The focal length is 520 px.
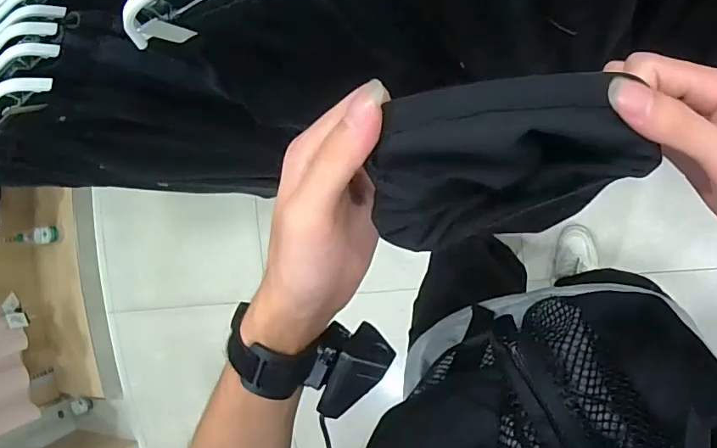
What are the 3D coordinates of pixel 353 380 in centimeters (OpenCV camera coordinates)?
(-0.5, 9.3, 30.4)

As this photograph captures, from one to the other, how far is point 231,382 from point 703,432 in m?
0.276

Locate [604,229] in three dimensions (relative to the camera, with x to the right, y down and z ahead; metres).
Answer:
(0.609, 0.005, 1.199)

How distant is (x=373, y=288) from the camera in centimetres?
140.8

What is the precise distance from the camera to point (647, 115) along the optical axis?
0.187 metres

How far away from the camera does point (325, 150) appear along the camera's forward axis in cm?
22.7

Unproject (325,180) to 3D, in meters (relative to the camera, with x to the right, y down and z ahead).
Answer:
(-0.015, -0.019, 0.227)

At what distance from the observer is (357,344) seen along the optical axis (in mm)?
305

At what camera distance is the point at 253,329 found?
11.32 inches

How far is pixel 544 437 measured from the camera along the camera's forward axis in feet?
0.884

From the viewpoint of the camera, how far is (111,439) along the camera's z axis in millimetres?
1908

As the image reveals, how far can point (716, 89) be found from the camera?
196 mm

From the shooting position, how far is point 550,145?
23.9 centimetres
